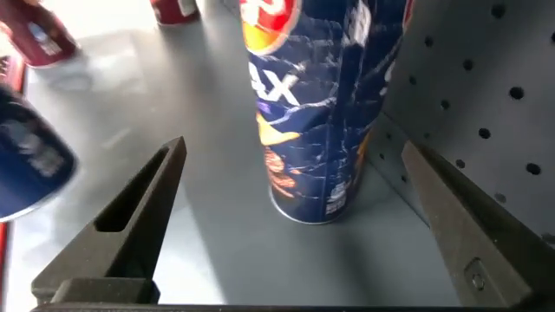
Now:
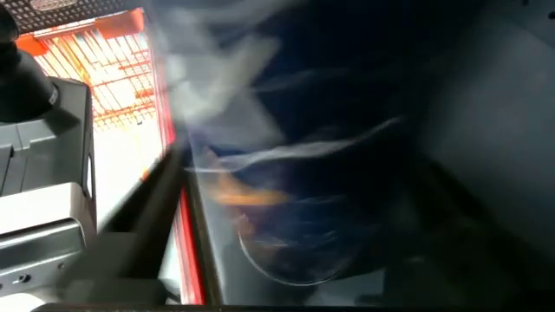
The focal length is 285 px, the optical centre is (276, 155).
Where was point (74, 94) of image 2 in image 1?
out of view
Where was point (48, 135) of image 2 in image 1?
out of view
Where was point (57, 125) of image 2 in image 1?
out of view
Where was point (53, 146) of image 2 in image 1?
out of view
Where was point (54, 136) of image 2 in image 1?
out of view
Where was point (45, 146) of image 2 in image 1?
out of view
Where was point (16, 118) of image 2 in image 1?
out of view
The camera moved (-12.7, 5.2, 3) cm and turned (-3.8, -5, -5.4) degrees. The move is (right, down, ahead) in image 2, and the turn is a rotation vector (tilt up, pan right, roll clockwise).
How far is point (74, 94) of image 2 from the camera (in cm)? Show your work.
Same point in image 1: out of view, so can't triangulate
Depth ≈ 41.2 cm
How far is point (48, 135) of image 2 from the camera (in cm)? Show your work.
Same point in image 1: out of view, so can't triangulate
Depth ≈ 35.9 cm
